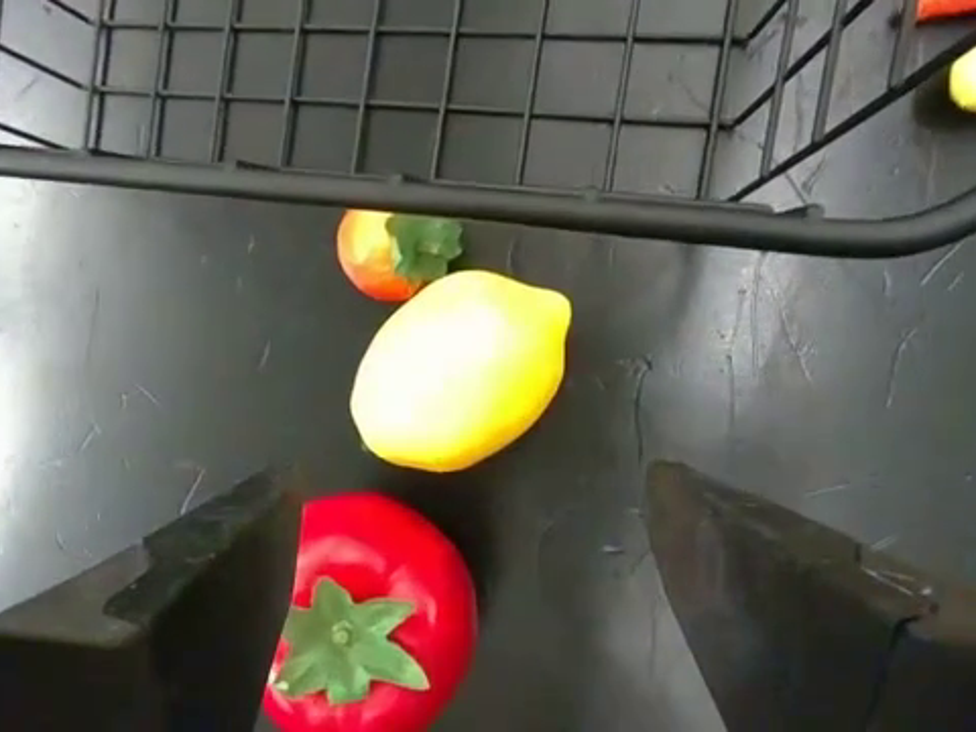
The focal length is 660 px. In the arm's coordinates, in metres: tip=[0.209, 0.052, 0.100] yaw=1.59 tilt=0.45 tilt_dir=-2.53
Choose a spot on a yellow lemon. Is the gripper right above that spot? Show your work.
Yellow lemon: at (462, 371)
Where the gripper would land: (536, 436)
Error right in the picture ≈ -0.015 m
Error up in the picture ≈ 0.020 m
Picture right, in the arm's axes = (cos(yaw), sin(yaw)) = (cos(1.59), sin(1.59)) = (-0.019, 1.000)
Picture up, in the arm's axes = (-sin(yaw), cos(yaw)) = (-1.000, -0.019)
Move = error right * picture right + error up * picture up = -0.015 * (-0.019, 1.000) + 0.020 * (-1.000, -0.019) = (-0.020, -0.015) m
Goal = tip + move = (0.209, 0.052) + (-0.020, -0.015) = (0.189, 0.037) m
Length of the move = sqrt((-0.020)^2 + (-0.015)^2) = 0.025 m
Lined up (within 0.02 m)? 0.025 >= 0.02, so no
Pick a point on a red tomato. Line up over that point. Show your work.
Red tomato: at (373, 619)
Where the gripper would land: (536, 436)
Error right in the picture ≈ -0.036 m
Error up in the picture ≈ -0.042 m
Picture right, in the arm's axes = (cos(yaw), sin(yaw)) = (cos(1.59), sin(1.59)) = (-0.019, 1.000)
Picture up, in the arm's axes = (-sin(yaw), cos(yaw)) = (-1.000, -0.019)
Move = error right * picture right + error up * picture up = -0.036 * (-0.019, 1.000) + (-0.042) * (-1.000, -0.019) = (0.043, -0.035) m
Goal = tip + move = (0.209, 0.052) + (0.043, -0.035) = (0.252, 0.017) m
Length of the move = sqrt(0.043^2 + (-0.035)^2) = 0.055 m
Lined up before the move (within 0.02 m)? 0.055 >= 0.02, so no
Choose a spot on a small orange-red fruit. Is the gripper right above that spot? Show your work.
Small orange-red fruit: at (395, 251)
Where the gripper would land: (536, 436)
Error right in the picture ≈ -0.037 m
Error up in the picture ≈ 0.056 m
Picture right, in the arm's axes = (cos(yaw), sin(yaw)) = (cos(1.59), sin(1.59)) = (-0.019, 1.000)
Picture up, in the arm's axes = (-sin(yaw), cos(yaw)) = (-1.000, -0.019)
Move = error right * picture right + error up * picture up = -0.037 * (-0.019, 1.000) + 0.056 * (-1.000, -0.019) = (-0.055, -0.038) m
Goal = tip + move = (0.209, 0.052) + (-0.055, -0.038) = (0.154, 0.014) m
Length of the move = sqrt((-0.055)^2 + (-0.038)^2) = 0.067 m
Lined up (within 0.02 m)? 0.067 >= 0.02, so no
